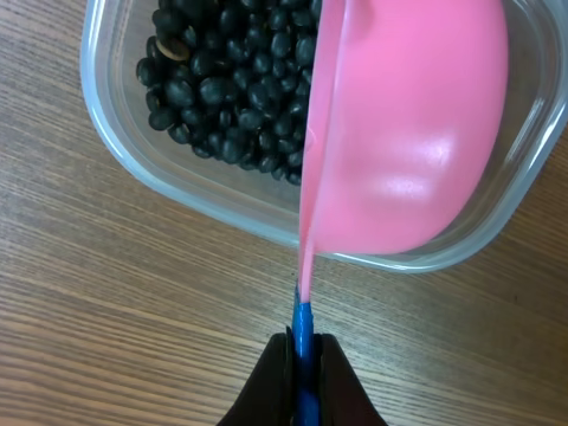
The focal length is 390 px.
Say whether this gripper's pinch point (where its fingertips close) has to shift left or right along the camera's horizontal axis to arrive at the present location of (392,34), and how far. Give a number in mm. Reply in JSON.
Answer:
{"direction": "right", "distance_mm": 18}

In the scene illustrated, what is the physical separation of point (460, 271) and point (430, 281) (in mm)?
21

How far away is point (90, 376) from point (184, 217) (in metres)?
0.123

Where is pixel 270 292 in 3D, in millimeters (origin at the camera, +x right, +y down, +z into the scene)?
(-8, 48, 233)

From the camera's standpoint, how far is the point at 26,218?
20.4cm

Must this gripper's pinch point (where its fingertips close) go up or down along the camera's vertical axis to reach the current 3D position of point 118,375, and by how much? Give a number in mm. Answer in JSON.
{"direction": "down", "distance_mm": 67}

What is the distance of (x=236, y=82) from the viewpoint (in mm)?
154

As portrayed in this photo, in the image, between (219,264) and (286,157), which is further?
(219,264)

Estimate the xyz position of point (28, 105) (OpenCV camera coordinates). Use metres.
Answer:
(-0.120, -0.050, 0.186)

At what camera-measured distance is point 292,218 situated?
0.144 m

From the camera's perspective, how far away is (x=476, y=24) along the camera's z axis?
81mm

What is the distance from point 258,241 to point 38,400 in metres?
0.173

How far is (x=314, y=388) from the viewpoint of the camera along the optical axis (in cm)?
7.8

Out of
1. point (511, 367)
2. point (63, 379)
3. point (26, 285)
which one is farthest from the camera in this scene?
point (511, 367)

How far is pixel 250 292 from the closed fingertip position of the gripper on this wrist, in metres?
0.140

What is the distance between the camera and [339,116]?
0.084 metres

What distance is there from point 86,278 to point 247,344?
102 millimetres

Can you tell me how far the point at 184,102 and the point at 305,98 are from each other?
5.4 cm

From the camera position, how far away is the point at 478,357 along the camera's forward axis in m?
0.269

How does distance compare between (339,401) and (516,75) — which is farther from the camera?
(516,75)

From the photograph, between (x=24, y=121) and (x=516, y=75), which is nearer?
(x=516, y=75)

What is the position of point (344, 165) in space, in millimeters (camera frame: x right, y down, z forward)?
(14, -11, 86)

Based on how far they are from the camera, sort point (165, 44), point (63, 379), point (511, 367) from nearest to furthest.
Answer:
1. point (165, 44)
2. point (63, 379)
3. point (511, 367)

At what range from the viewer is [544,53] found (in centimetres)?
13.3

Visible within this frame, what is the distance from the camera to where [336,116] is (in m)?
0.084

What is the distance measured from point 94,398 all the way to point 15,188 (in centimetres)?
14.0

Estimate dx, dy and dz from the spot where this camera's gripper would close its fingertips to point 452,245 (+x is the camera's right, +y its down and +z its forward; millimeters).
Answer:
(62, -22, 55)
